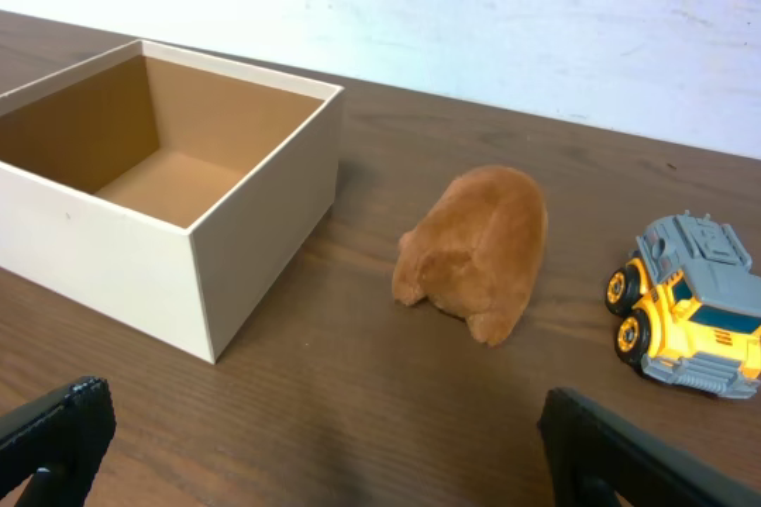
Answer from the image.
For alignment with the plush at [469, 261], would you move the gripper left or right?
Answer: right
How far to go forward till I'm level with the plush at [469, 261], in mm? Number only.
Answer: 168
